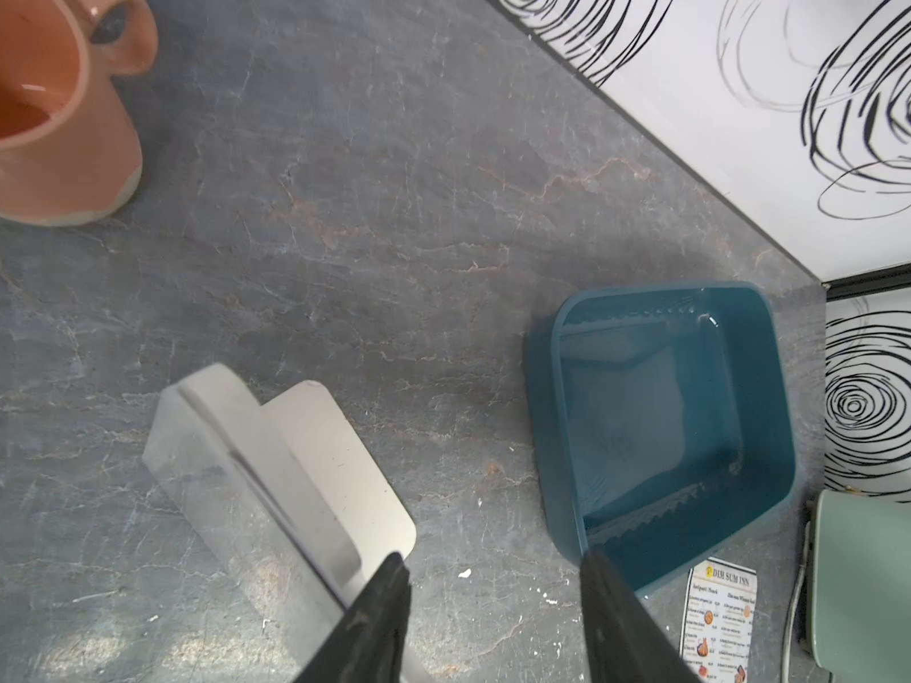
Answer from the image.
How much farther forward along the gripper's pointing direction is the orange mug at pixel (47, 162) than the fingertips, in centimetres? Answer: 12.5 cm forward.
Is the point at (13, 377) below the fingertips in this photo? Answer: No.
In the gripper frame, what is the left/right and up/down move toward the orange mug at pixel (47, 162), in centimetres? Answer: Move the gripper 20.0 cm to the left and 8.0 cm up.
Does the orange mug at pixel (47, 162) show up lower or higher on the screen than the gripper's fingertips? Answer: In the frame, the orange mug at pixel (47, 162) appears higher than the gripper's fingertips.
